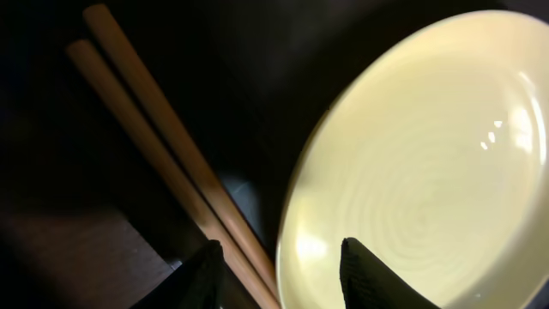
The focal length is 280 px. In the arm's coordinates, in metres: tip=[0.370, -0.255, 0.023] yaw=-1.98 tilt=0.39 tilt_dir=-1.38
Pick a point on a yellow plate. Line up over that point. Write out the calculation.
Yellow plate: pixel (420, 176)
Where the gripper would land: (253, 217)
Error right in the picture ≈ 0.088 m
Error up in the picture ≈ 0.011 m
Picture right, in the arm's axes = (cos(yaw), sin(yaw)) = (cos(-1.98), sin(-1.98)) = (-0.398, -0.917)
Picture up, in the arm's axes = (-sin(yaw), cos(yaw)) = (0.917, -0.398)
Move = error right × picture right + error up × picture up = 0.088 × (-0.398, -0.917) + 0.011 × (0.917, -0.398) = (-0.025, -0.085) m
Goal = tip + move = (0.370, -0.255) + (-0.025, -0.085) = (0.345, -0.340) m
Length of the move = √((-0.025)² + (-0.085)²) = 0.089 m
Lined up already (within 0.02 m)? 0.089 ≥ 0.02, so no
